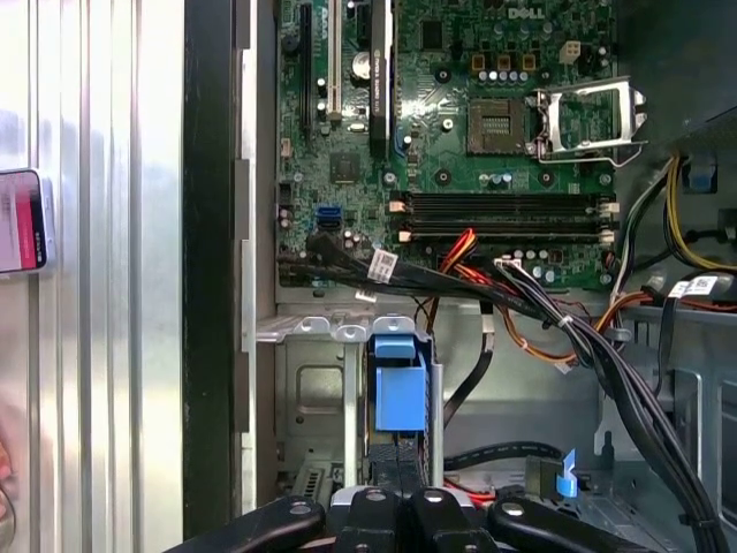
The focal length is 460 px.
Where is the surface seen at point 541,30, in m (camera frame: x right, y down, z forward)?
(0.128, -0.183, 0.330)

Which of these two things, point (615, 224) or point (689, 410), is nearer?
point (689, 410)

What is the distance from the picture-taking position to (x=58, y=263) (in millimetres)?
347

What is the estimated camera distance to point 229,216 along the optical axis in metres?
0.175

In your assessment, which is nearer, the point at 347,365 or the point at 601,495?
the point at 347,365

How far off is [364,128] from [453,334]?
166mm

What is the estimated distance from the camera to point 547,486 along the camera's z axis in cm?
16.8

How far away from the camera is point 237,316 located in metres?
0.179

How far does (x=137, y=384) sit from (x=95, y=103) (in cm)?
21.8

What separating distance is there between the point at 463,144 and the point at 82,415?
354mm

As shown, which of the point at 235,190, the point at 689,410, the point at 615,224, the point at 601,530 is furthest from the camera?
the point at 615,224

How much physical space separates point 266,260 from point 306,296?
0.157 ft

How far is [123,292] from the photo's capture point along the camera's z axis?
34.8 centimetres

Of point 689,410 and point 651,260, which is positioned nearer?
point 689,410

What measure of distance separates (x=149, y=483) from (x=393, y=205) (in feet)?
0.919

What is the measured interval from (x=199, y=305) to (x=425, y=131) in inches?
8.81

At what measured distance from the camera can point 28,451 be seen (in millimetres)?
349

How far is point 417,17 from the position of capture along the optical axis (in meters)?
0.332

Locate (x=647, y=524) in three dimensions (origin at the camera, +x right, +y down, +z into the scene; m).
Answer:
(0.179, 0.155, 0.288)

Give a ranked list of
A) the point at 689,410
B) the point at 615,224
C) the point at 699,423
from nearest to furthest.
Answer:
the point at 699,423 → the point at 689,410 → the point at 615,224

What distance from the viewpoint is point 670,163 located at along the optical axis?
32.1 centimetres

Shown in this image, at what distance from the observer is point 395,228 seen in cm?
32.2

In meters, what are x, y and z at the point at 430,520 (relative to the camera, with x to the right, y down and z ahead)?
(0.015, 0.055, 0.104)
